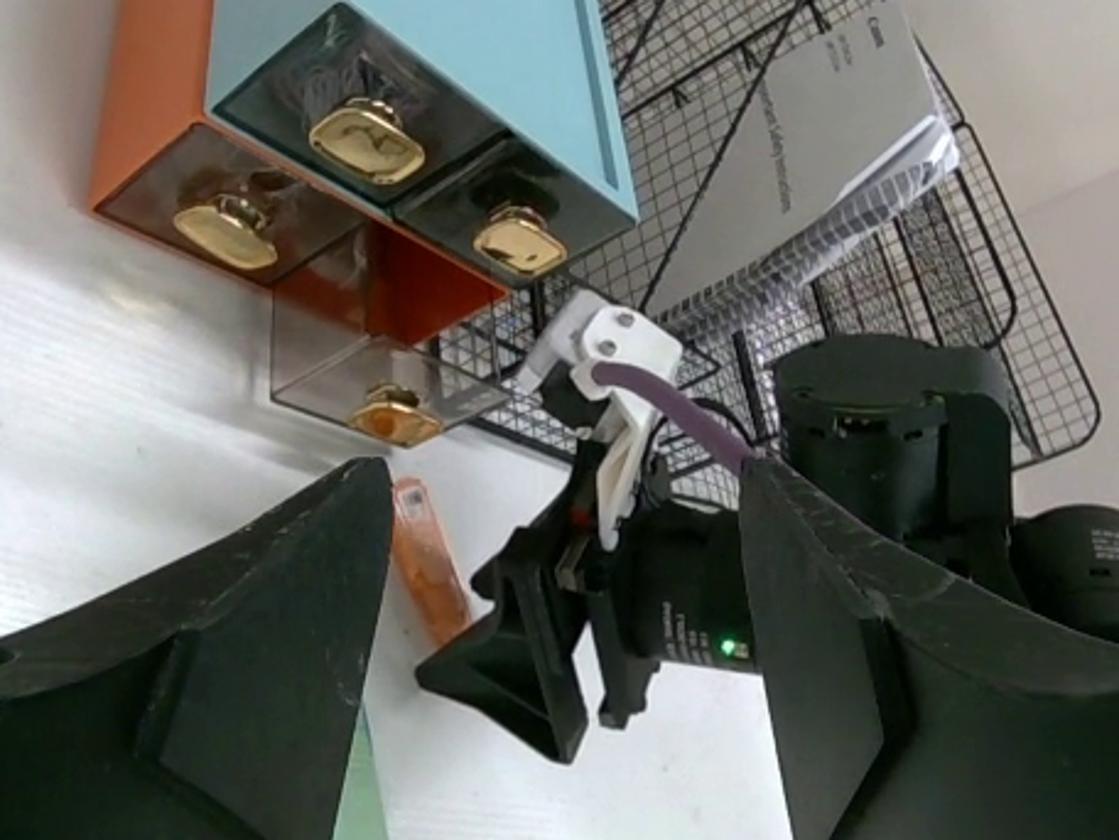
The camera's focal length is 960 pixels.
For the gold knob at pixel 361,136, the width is 3.6 centimeters.
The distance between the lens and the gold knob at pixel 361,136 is 32.6 centimeters.
